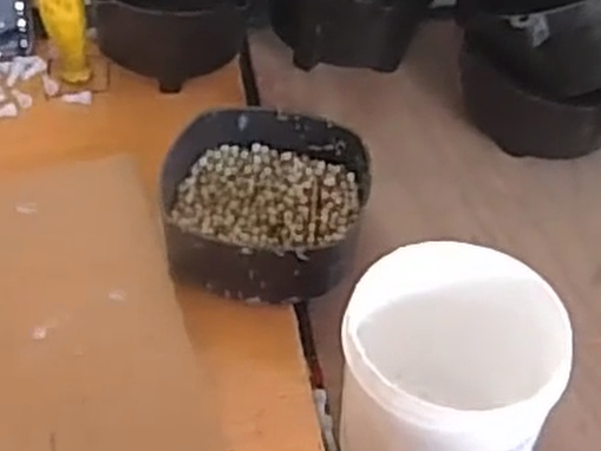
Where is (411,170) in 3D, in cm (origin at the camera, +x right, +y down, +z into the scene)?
(7.5, -3.7, 61.4)

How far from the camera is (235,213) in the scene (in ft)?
1.813

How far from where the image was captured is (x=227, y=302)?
0.507 metres

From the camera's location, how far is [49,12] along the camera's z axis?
608 mm

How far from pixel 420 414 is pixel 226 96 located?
1.170ft

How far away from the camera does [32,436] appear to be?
0.439 metres

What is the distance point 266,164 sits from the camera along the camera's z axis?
22.62 inches

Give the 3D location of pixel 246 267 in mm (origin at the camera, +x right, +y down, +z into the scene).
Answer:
(-30, 23, 492)

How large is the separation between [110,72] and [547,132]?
1.057 feet

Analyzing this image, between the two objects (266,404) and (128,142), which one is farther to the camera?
(128,142)

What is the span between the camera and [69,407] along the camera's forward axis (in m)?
0.451

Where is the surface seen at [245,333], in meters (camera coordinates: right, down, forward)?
(-0.031, 0.060, 0.497)

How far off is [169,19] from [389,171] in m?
0.188

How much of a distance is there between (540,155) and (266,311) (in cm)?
24.2

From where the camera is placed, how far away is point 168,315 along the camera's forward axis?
1.619 feet

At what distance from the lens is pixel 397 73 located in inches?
27.65

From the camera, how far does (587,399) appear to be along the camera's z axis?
1.634 ft

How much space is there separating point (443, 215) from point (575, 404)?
0.150 m

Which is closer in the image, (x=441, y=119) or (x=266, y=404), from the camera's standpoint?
(x=266, y=404)

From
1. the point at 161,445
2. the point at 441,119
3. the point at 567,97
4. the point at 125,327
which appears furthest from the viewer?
the point at 441,119

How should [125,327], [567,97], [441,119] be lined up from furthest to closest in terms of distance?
[441,119], [567,97], [125,327]
